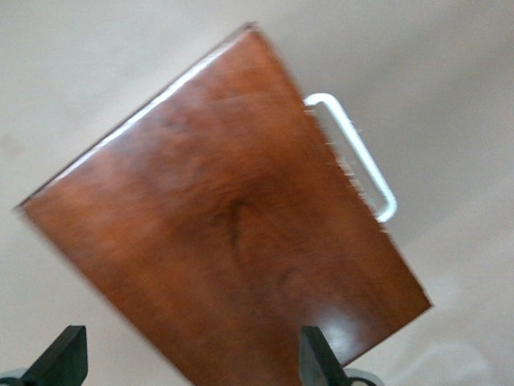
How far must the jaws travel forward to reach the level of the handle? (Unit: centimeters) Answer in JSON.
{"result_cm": 24.1}
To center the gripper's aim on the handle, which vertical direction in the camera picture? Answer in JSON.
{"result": "up"}
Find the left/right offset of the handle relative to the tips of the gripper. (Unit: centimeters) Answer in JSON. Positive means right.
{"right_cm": 17.3}
